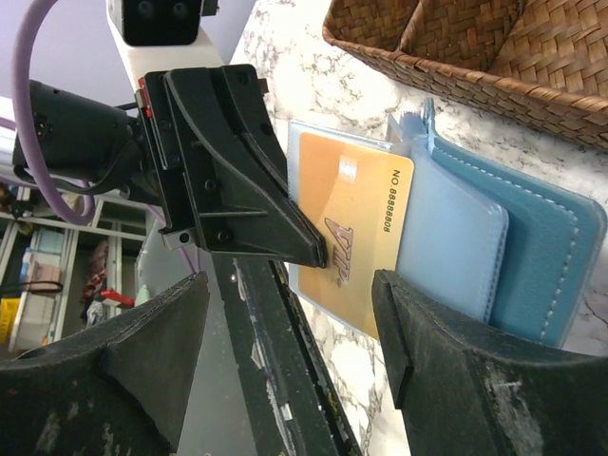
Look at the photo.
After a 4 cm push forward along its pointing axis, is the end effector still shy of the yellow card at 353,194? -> nope
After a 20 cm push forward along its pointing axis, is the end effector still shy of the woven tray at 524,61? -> nope
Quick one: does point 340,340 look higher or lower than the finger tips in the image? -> Point 340,340 is lower in the image.
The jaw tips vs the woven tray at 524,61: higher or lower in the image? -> In the image, the jaw tips appear lower than the woven tray at 524,61.
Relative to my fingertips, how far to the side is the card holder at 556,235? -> Maybe 7 cm right.
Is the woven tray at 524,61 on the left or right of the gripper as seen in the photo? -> Should be right.
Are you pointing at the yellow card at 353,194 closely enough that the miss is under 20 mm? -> nope
